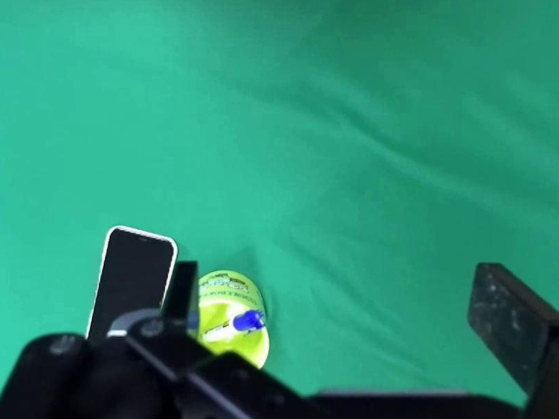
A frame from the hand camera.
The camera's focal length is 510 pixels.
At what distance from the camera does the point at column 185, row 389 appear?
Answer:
9.1 centimetres
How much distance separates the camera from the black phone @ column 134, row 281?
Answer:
53.4 centimetres
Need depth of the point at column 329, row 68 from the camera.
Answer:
51.1 centimetres
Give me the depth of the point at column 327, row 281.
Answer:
54.8 centimetres
